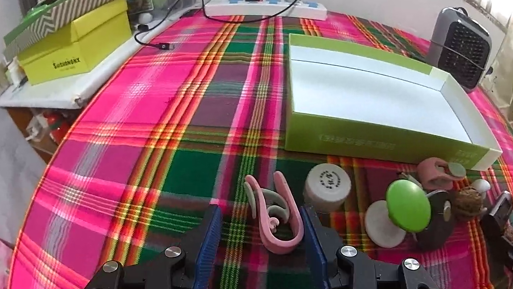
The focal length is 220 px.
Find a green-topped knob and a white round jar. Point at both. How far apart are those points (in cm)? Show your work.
Green-topped knob: pixel (408, 206), depth ≈ 9.7 cm
White round jar: pixel (327, 188), depth ≈ 11.8 cm
Difference across the image ≈ 4.4 cm
Depth difference = 11.8 - 9.7 = 2.1 cm
Total distance = √(difference across the image² + depth difference²) = √(4.4² + 2.1²) = 4.9 cm
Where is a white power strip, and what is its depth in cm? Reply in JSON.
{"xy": [267, 7], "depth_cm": 36.4}
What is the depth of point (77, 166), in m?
0.14
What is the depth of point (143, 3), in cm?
36.8
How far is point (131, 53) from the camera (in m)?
0.28
